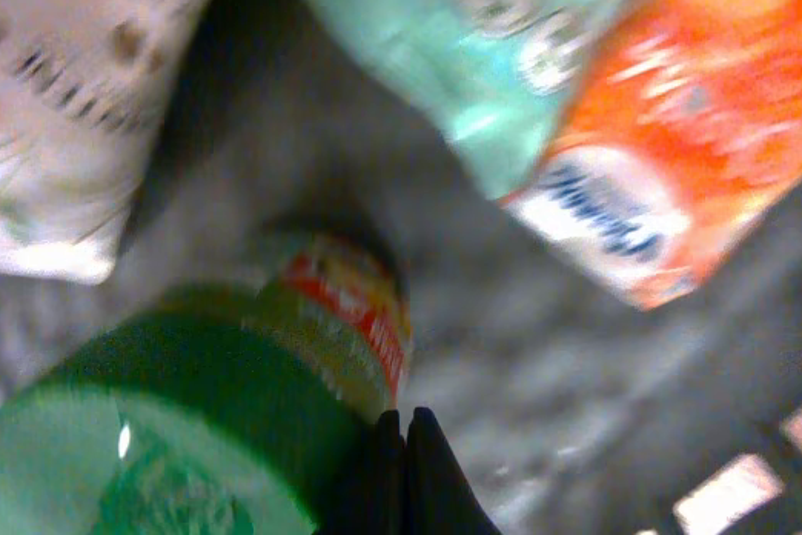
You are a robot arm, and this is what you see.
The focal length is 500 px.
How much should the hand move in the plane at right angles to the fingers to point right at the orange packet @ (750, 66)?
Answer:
6.6 cm to the right and 6.3 cm up to line up with the orange packet.
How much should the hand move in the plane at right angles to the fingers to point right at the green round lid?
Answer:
3.0 cm to the left and 2.0 cm up to line up with the green round lid.
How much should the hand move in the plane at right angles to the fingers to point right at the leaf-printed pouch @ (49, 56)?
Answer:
7.0 cm to the left and 6.5 cm up to line up with the leaf-printed pouch @ (49, 56).
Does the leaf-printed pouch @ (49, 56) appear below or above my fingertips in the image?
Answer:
The leaf-printed pouch @ (49, 56) appears above the fingertips in the image.
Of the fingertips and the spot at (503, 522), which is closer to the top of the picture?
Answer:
The fingertips are closer to the top edge than the spot at (503, 522).
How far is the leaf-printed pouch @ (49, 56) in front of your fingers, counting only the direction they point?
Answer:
The leaf-printed pouch @ (49, 56): 3.3 cm.
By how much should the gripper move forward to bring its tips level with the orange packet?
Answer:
Close to 3.1 cm.
